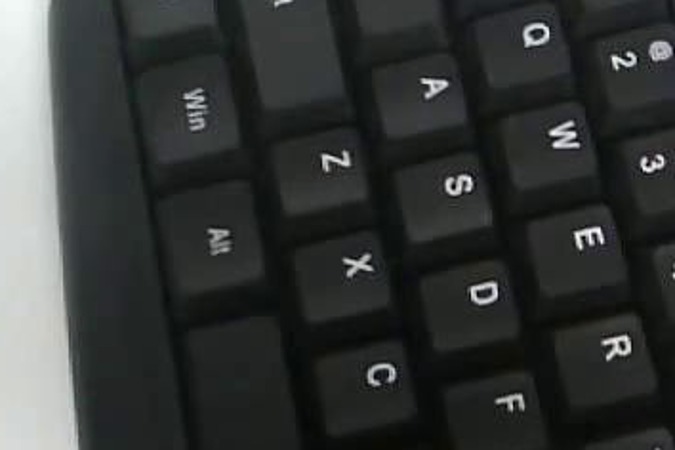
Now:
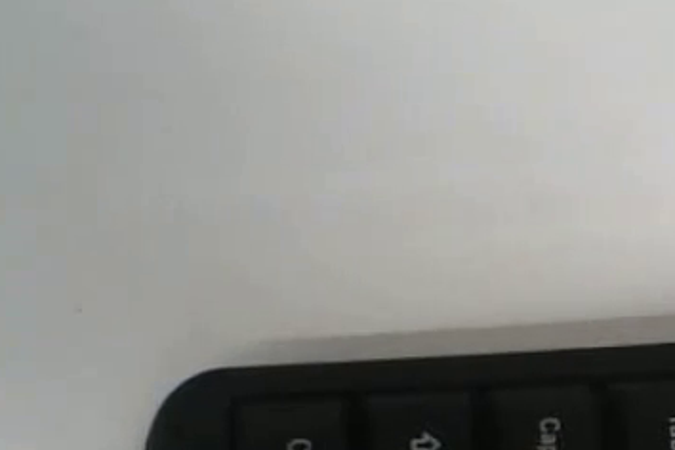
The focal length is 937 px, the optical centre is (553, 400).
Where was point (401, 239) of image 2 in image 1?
out of view
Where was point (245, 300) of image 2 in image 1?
out of view
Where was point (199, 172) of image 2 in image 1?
out of view
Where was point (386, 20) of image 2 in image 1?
out of view
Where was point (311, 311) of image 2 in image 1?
out of view
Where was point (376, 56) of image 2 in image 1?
out of view
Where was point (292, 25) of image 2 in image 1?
out of view
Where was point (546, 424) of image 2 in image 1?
out of view
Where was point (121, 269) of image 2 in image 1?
out of view
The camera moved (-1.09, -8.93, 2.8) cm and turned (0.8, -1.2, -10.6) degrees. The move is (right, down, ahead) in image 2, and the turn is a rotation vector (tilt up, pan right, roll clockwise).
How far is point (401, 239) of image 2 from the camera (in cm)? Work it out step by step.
Same point in image 1: out of view, so can't triangulate
Depth ≈ 16.4 cm
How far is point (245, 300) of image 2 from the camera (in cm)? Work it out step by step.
Same point in image 1: out of view, so can't triangulate
Depth ≈ 16.1 cm
